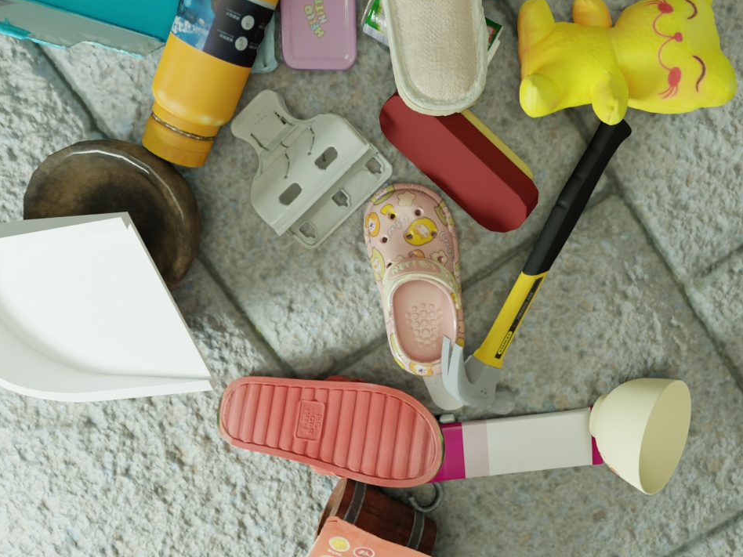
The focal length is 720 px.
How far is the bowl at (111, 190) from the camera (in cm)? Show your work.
Edge pixels: (31, 174), (197, 253)
Physical size across the line of sight ~ 17.8 cm
Apparent size = sqrt((197 - 31)**2 + (253 - 174)**2) = 184 px
Distance from the camera = focal length * physical size / apparent size = 720 * 17.8 / 184 = 69.7 cm
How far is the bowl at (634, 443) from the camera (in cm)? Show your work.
Edge pixels: (647, 378), (647, 494)
Physical size across the line of sight ~ 12.1 cm
Apparent size = 494 - 378 = 116 px
Distance from the camera = focal length * physical size / apparent size = 720 * 12.1 / 116 = 75.1 cm
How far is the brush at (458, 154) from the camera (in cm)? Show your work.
Edge pixels: (393, 94), (527, 217)
Physical size across the line of sight ~ 17.5 cm
Apparent size = sqrt((527 - 393)**2 + (217 - 94)**2) = 182 px
Distance from the camera = focal length * physical size / apparent size = 720 * 17.5 / 182 = 69.2 cm
